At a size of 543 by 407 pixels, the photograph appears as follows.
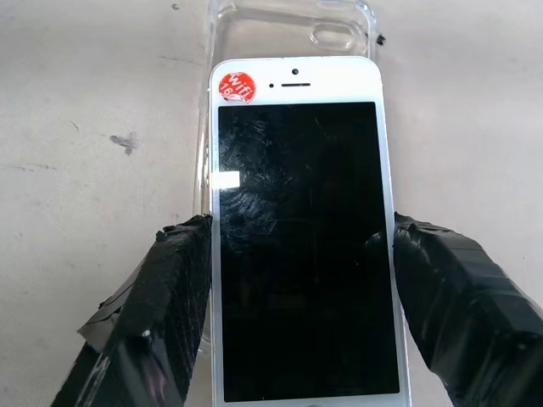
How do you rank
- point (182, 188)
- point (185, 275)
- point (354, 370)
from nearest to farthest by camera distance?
point (185, 275), point (354, 370), point (182, 188)

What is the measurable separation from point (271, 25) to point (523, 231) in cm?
11.9

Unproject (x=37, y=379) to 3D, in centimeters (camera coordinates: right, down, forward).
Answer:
(-6.9, 5.3, 10.0)

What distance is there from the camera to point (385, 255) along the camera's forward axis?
95mm

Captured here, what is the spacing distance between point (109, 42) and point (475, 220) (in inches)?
5.65

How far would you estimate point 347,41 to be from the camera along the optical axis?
12.3 cm

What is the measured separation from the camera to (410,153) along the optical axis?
0.394 ft

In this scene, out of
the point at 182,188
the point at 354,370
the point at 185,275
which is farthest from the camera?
the point at 182,188

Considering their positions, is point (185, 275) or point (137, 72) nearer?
point (185, 275)

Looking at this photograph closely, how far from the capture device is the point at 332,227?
9.7 centimetres

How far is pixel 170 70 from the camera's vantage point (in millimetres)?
116

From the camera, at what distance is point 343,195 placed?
3.90 inches

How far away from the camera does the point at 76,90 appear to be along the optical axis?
112 mm

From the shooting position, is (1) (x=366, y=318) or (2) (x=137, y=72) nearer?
(1) (x=366, y=318)

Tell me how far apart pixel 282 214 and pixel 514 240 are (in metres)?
0.089

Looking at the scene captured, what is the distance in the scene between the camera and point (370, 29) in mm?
124

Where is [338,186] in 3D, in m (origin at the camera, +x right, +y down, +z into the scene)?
(0.021, -0.005, 0.100)

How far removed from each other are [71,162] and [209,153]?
0.045 m

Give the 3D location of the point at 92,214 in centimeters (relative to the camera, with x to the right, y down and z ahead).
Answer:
(-5.7, 0.4, 10.8)

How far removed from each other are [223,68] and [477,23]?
10.3 cm

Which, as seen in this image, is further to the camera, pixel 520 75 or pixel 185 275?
pixel 520 75

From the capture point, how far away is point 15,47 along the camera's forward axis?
111 mm

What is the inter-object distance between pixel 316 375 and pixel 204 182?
2.66 inches
